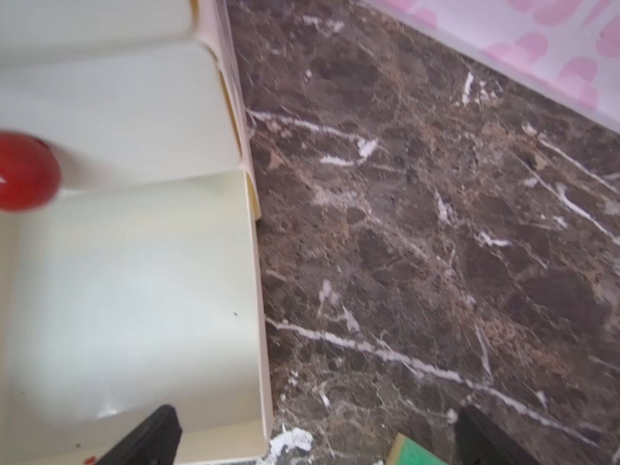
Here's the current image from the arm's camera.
forward reach from the gripper tips to the red knob:
46 millimetres
pre-approach end effector alignment for the red knob:
116 millimetres left, 67 millimetres up
